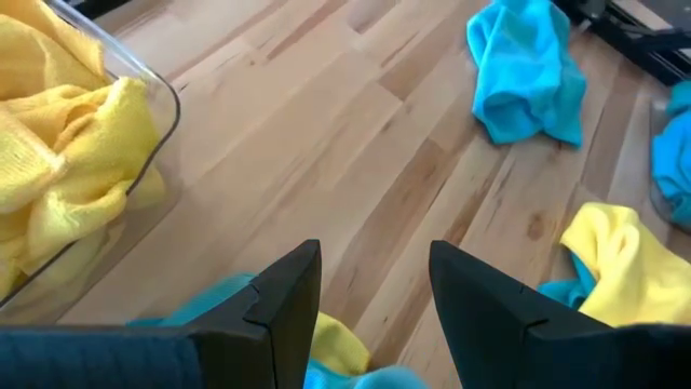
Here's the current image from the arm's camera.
Want the cloth at (531, 80) closer to the image centre? Push it from which side, left or right?
Right.

Is the part of the teal towel at (569, 291) lost if only the left half of the frame is kept?
Yes.

